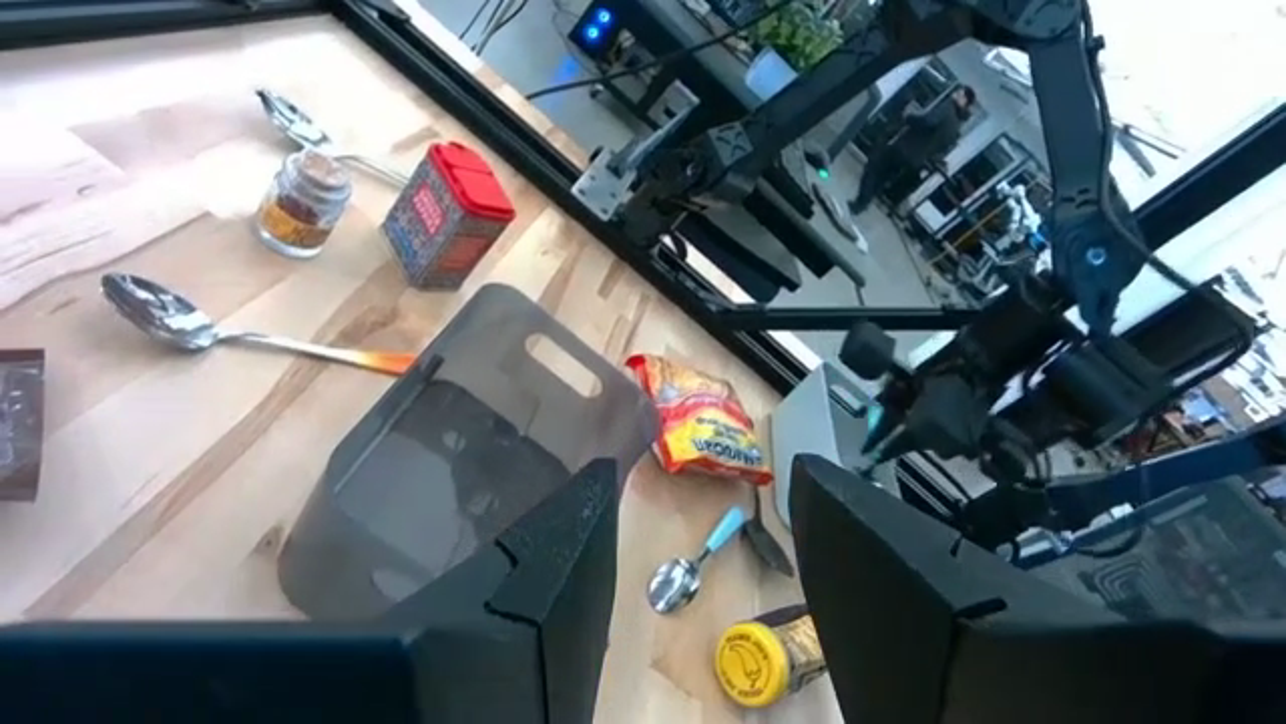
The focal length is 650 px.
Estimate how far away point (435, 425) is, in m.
0.39
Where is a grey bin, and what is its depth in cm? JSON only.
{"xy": [475, 439], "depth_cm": 40.8}
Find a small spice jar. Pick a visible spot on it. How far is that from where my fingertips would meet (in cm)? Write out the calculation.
Where the fingertips would meet: at (708, 482), depth ~ 11.0 cm
Small spice jar: at (306, 200), depth ~ 37.9 cm
Forward = object depth - fingertip depth = 37.9 - 11.0 = 26.9 cm
Right of the fingertips ~ -21.0 cm
Down from the fingertips ~ -11.8 cm
Straight-line distance = sqrt(forward**2 + right**2 + down**2) = sqrt(26.9**2 + (-21.0)**2 + (-11.8)**2) = 36.1 cm
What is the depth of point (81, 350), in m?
0.29
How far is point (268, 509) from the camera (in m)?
0.30
